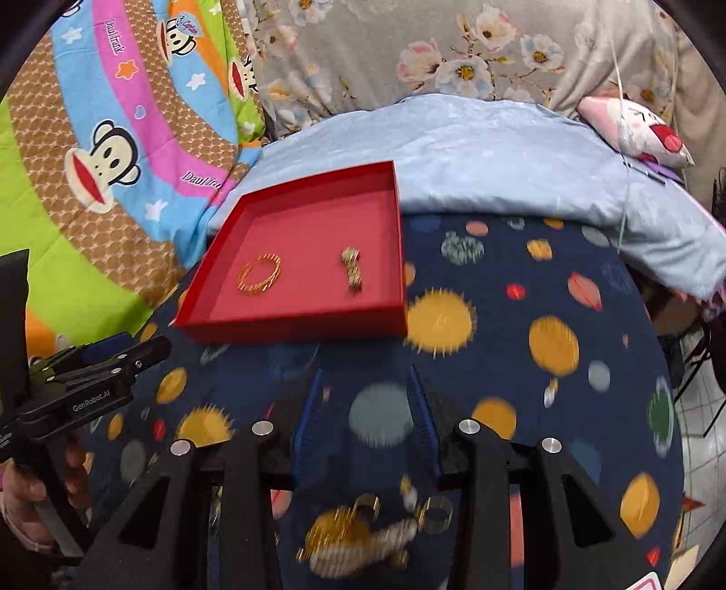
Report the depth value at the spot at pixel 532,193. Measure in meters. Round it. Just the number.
0.33
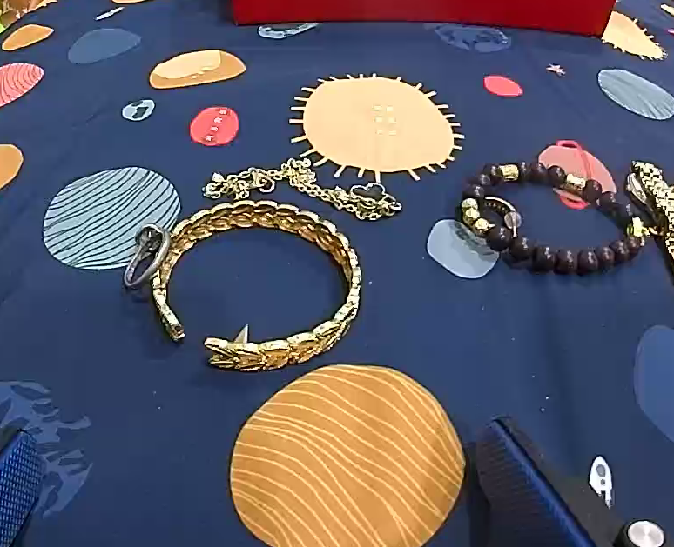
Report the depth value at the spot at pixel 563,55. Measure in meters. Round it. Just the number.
0.27
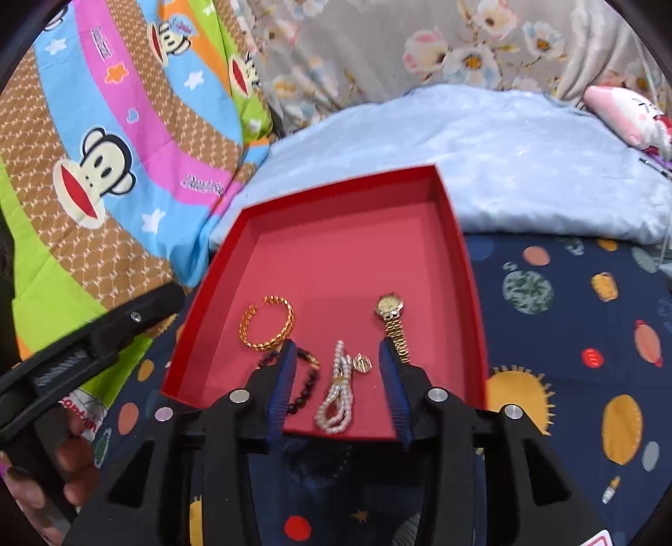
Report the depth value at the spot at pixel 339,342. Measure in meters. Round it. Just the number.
0.20
